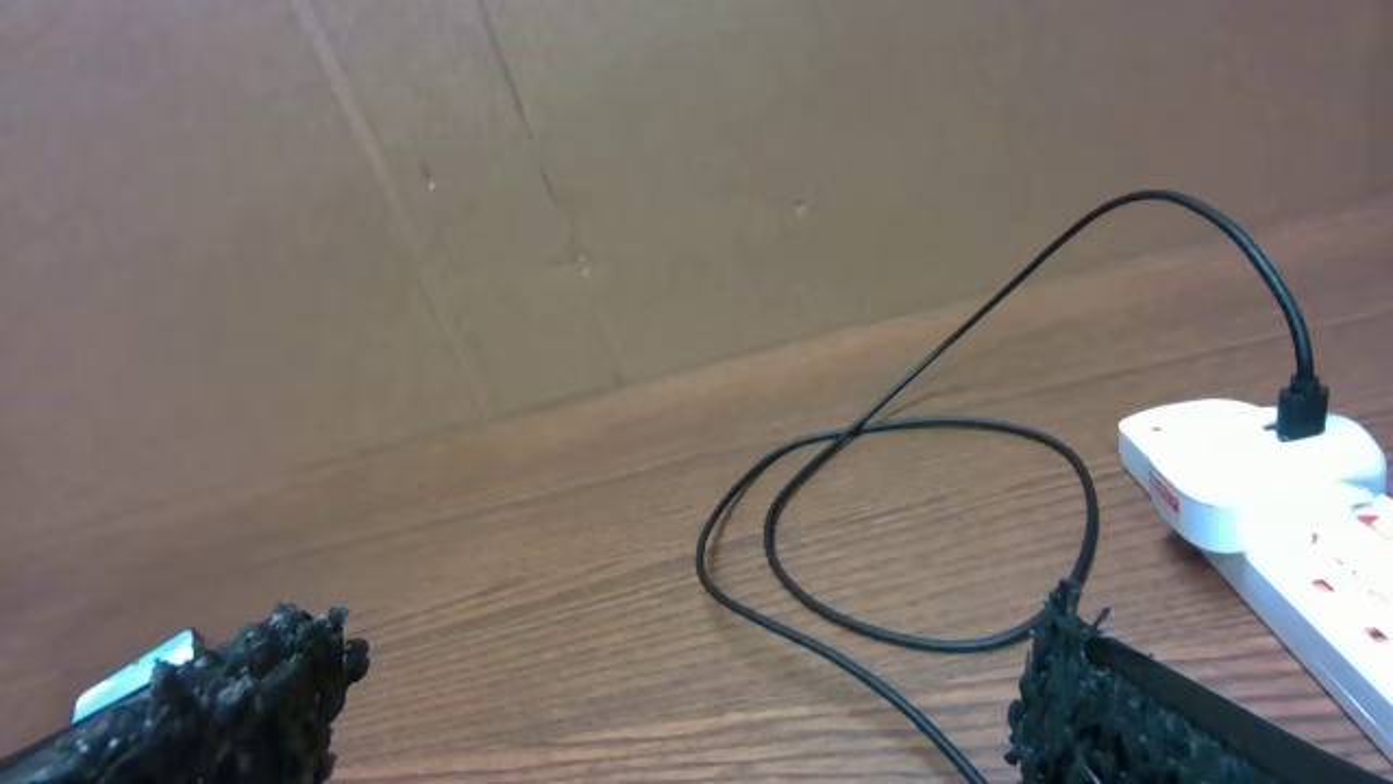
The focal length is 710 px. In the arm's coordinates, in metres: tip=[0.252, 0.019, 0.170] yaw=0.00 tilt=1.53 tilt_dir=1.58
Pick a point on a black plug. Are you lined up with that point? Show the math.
Black plug: at (1302, 403)
Going straight down, the gripper lands: below the picture
Offset right in the picture ≈ 0.201 m
Offset up in the picture ≈ 0.161 m
Picture right, in the arm's axes = (cos(yaw), sin(yaw)) = (cos(0.00), sin(0.00)) = (1.000, 0.000)
Picture up, in the arm's axes = (-sin(yaw), cos(yaw)) = (0.000, 1.000)
Move = offset right × picture right + offset up × picture up = 0.201 × (1.000, 0.000) + 0.161 × (0.000, 1.000) = (0.201, 0.161) m
Target = tip + move = (0.252, 0.019) + (0.201, 0.161) = (0.453, 0.180) m
Length of the move = √(0.201² + 0.161²) = 0.258 m
Lined up (within 0.02 m)? 0.258 ≥ 0.02, so no
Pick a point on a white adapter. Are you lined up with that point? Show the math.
White adapter: at (1274, 501)
Going straight down, the gripper lands: below the picture
Offset right in the picture ≈ 0.182 m
Offset up in the picture ≈ 0.145 m
Picture right, in the arm's axes = (cos(yaw), sin(yaw)) = (cos(0.00), sin(0.00)) = (1.000, 0.000)
Picture up, in the arm's axes = (-sin(yaw), cos(yaw)) = (0.000, 1.000)
Move = offset right × picture right + offset up × picture up = 0.182 × (1.000, 0.000) + 0.145 × (0.000, 1.000) = (0.182, 0.145) m
Target = tip + move = (0.252, 0.019) + (0.182, 0.145) = (0.434, 0.164) m
Length of the move = √(0.182² + 0.145²) = 0.233 m
Lined up (within 0.02 m)? 0.233 ≥ 0.02, so no
